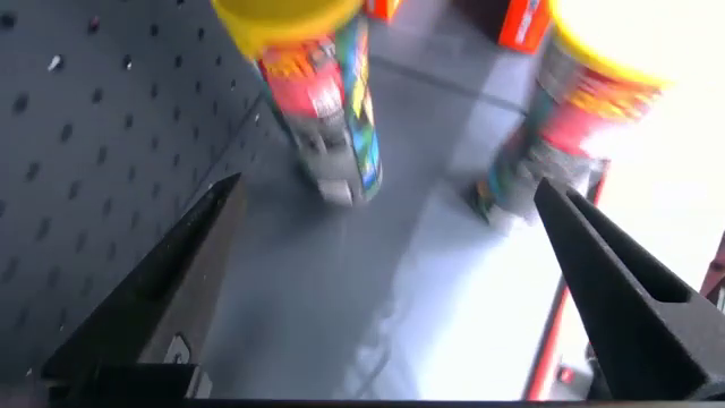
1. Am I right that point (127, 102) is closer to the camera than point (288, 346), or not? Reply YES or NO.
YES
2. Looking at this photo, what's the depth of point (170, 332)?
75 mm
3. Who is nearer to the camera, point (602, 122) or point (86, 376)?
Point (86, 376)
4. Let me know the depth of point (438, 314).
297 mm
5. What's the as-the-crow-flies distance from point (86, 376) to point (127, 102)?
201 mm
